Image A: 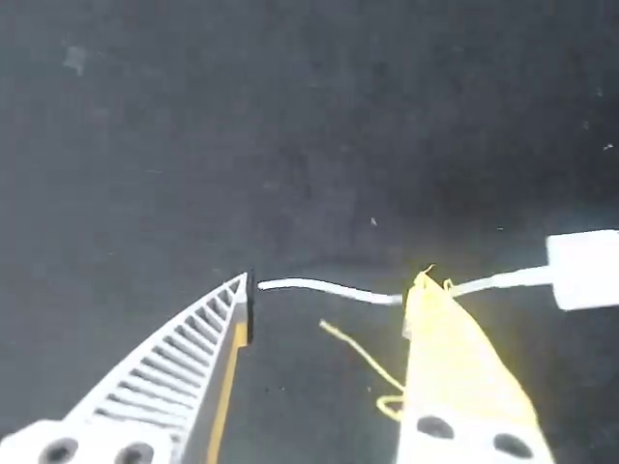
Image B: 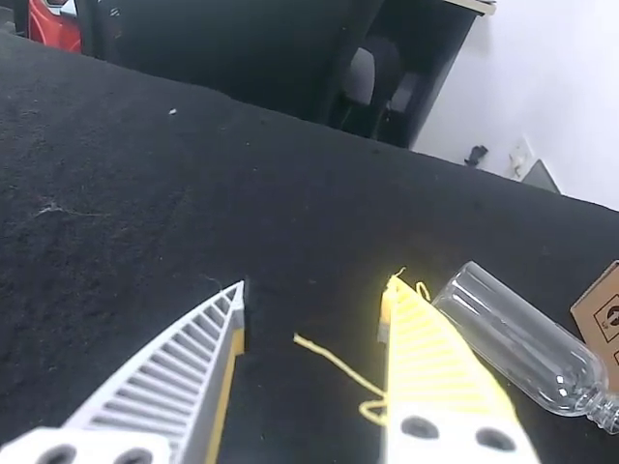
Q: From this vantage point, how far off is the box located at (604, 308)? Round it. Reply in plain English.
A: Roughly 30 cm from the viewpoint.
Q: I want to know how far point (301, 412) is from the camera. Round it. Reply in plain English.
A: The depth is 22 cm.
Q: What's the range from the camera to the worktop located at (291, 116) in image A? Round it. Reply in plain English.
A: The worktop located at (291, 116) in image A sits about 18 cm away.
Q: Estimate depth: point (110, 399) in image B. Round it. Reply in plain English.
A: Close to 9 cm.
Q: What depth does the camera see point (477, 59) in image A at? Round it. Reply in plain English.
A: The depth is 15 cm.
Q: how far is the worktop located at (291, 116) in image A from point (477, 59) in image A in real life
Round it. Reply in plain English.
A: About 7 cm apart.
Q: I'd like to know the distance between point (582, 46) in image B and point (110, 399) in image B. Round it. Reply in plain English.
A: My estimate is 150 cm.
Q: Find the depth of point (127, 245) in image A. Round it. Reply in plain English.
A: Roughly 23 cm.
